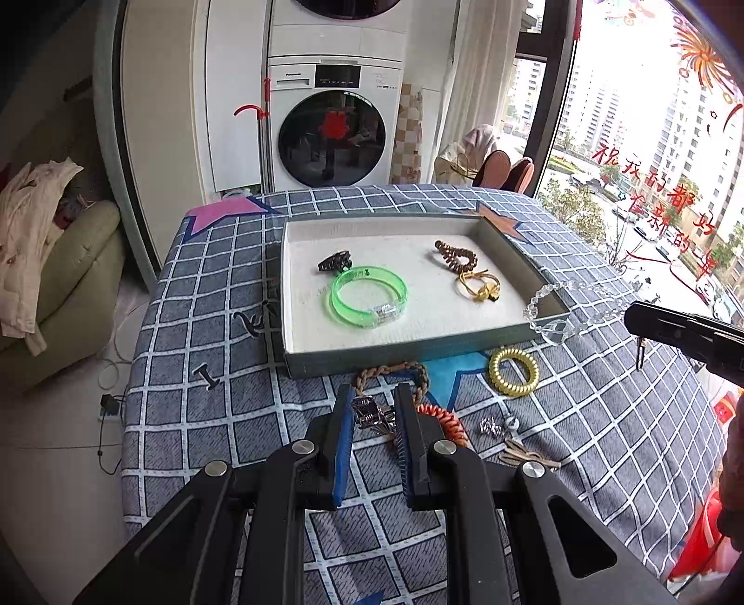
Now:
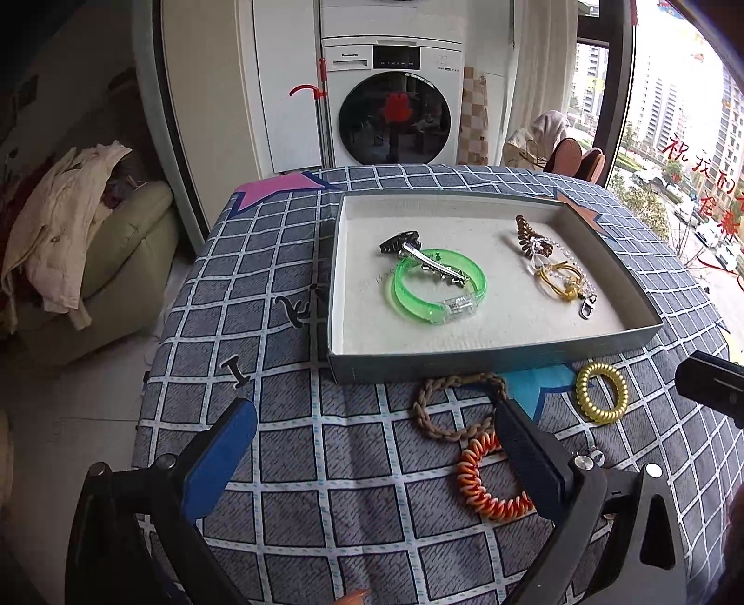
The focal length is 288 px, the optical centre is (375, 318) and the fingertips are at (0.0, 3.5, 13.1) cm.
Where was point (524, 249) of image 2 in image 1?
[443, 259]
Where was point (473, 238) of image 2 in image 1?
[399, 253]
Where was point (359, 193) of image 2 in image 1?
[299, 218]
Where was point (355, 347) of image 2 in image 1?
[302, 347]
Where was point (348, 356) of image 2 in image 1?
[299, 354]
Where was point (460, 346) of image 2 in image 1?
[386, 342]
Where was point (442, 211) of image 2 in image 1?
[372, 231]
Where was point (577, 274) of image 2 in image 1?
[491, 278]
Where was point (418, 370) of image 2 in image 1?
[354, 363]
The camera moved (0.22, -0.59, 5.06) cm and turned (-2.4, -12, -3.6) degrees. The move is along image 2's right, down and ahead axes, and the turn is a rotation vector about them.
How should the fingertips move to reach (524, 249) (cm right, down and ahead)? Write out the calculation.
Same point in image 1: (443, 259)
Lens distortion: too large to triangulate
Estimated depth ≈ 26.3 cm
Right of the camera ≈ 15.5 cm
Down from the camera ≈ -7.2 cm
Offset = (right, down, depth) - fingertips = (15.5, -7.2, 26.3) - (0.0, 3.5, 13.1) = (15.5, -10.7, 13.2) cm
Between the fingers? no
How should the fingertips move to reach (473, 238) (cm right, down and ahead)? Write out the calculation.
Same point in image 1: (399, 253)
Lens distortion: small
With the camera's turn undone = (399, 253) rotated by (2.4, 12, 3.6) degrees = (467, 241)
Shift in x = 467 - 473 = -6 px, too small to triangulate
Estimated depth ≈ 28.2 cm
Right of the camera ≈ 10.3 cm
Down from the camera ≈ -8.3 cm
Offset = (right, down, depth) - fingertips = (10.3, -8.3, 28.2) - (0.0, 3.5, 13.1) = (10.3, -11.8, 15.1) cm
Between the fingers? no
